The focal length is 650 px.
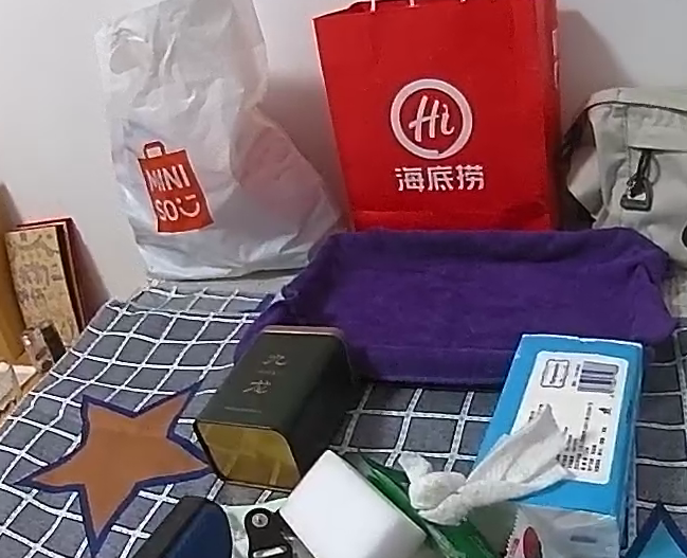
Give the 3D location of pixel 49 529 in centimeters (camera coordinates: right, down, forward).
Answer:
(-24.9, 19.1, 46.3)

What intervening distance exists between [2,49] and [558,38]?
859 mm

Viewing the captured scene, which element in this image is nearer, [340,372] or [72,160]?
[340,372]

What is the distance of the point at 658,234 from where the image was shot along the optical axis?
0.59 meters

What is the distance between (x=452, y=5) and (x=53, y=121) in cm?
68.6

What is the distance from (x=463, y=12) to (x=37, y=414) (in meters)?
0.56

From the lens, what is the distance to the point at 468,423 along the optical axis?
475mm

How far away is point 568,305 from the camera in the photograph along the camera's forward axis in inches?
22.70

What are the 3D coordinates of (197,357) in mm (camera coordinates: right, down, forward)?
(-147, 75, 636)

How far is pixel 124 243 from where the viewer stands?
1.03 m

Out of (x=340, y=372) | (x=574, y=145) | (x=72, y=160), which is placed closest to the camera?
(x=340, y=372)

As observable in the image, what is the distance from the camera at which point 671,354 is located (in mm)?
490

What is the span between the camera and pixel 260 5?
0.77m

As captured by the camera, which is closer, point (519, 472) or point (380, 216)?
point (519, 472)

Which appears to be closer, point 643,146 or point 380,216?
point 643,146

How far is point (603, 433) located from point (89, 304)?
98.0 centimetres

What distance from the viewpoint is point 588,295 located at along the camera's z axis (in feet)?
1.89

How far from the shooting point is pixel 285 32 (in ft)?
2.54

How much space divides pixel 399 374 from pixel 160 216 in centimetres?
36.0

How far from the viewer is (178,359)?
25.23 inches

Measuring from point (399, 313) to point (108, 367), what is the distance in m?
0.31

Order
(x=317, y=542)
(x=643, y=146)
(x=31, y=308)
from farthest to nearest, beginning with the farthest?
1. (x=31, y=308)
2. (x=643, y=146)
3. (x=317, y=542)

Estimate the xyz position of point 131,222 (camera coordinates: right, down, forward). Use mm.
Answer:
(-264, -70, 775)
